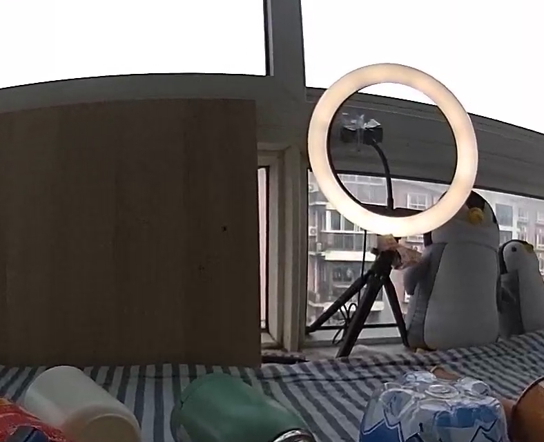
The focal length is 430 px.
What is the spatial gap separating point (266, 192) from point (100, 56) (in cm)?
37.1

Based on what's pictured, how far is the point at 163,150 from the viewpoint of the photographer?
1.973 feet

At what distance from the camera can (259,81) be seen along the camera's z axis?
677mm

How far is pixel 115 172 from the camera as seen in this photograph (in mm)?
583

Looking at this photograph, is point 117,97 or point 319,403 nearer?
point 319,403

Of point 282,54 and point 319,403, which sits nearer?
point 319,403

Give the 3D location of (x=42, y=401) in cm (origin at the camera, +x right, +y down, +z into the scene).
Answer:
(-17.8, 13.5, 27.3)

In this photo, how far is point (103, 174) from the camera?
57.9cm

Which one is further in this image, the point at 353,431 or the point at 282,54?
the point at 282,54

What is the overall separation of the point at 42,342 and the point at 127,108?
0.367 meters

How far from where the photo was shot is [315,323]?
2.315ft

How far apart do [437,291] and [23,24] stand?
2.840 ft

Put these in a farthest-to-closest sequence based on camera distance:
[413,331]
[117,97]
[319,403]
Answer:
[413,331], [117,97], [319,403]

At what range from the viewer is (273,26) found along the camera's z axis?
691 millimetres

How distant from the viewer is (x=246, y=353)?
1.900 ft

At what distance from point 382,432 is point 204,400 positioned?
0.179 meters

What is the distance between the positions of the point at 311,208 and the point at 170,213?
0.831 ft

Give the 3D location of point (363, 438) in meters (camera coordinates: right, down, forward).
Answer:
(0.038, 0.083, 0.149)

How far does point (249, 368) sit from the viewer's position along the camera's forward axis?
1.757 ft

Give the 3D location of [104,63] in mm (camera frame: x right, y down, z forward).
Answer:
(-271, -278, 651)

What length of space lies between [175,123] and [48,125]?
0.195 meters

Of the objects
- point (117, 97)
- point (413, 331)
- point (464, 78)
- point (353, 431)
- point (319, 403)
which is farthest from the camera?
point (464, 78)

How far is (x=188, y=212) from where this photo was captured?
595 millimetres
